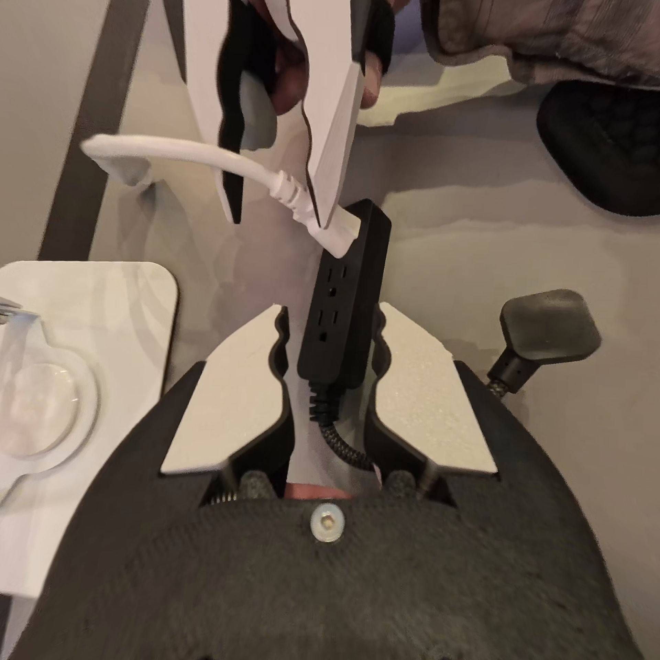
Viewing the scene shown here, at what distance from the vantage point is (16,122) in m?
0.266

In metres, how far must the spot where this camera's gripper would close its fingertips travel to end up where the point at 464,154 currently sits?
0.181

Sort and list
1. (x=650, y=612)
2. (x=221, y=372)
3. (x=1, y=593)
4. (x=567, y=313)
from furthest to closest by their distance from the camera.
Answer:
(x=1, y=593)
(x=650, y=612)
(x=567, y=313)
(x=221, y=372)

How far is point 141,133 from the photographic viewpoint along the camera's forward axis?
9.83 inches

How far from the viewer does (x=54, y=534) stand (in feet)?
0.594

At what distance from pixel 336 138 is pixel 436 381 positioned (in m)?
0.111

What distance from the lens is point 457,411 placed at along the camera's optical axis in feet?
0.243

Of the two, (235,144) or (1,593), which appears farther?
(1,593)

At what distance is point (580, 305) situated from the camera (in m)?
0.127

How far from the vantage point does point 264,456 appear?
6.8 centimetres

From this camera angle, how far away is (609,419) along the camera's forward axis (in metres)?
0.170

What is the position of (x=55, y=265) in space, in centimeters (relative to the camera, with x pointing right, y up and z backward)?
(-22.3, 5.2, -22.5)

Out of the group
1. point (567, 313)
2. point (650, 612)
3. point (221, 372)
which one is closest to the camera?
point (221, 372)

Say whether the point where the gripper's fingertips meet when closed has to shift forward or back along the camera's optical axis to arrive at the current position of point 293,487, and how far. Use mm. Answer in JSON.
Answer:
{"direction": "back", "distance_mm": 22}

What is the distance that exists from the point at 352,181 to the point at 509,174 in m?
0.119

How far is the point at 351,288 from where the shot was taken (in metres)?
0.165

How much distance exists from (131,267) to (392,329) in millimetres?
218

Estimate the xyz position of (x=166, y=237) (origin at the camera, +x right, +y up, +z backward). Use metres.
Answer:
(-0.133, 0.075, -0.225)

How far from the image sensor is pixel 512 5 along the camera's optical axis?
159 mm

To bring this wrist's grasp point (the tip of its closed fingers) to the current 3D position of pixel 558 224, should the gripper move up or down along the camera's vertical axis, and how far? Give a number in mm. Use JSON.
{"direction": "up", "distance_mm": 65}

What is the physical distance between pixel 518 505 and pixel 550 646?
0.021 meters

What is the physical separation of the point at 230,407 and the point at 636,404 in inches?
9.35

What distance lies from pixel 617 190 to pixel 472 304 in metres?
0.124

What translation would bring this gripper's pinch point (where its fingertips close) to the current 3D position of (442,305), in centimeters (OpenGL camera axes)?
(7.9, 0.6, -5.2)

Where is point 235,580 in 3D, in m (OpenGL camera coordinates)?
(-0.014, -0.038, -0.042)

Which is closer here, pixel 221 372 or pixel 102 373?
pixel 221 372

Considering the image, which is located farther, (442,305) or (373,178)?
(373,178)
